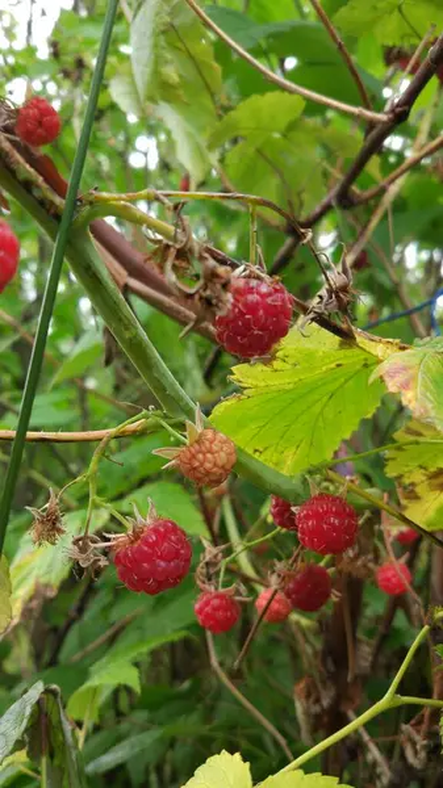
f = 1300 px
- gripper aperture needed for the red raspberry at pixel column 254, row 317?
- ~0.017 m.
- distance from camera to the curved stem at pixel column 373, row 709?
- ~0.308 m.
